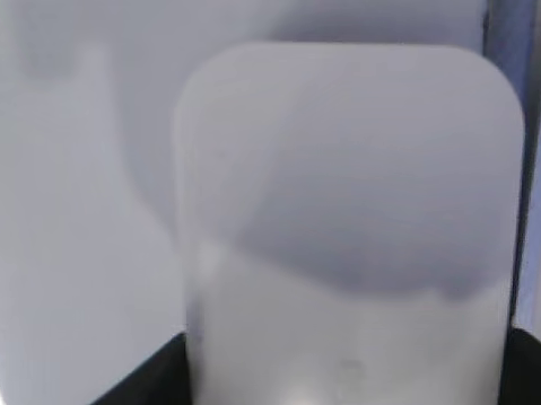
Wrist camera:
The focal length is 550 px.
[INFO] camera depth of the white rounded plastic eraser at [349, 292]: 9.6 centimetres
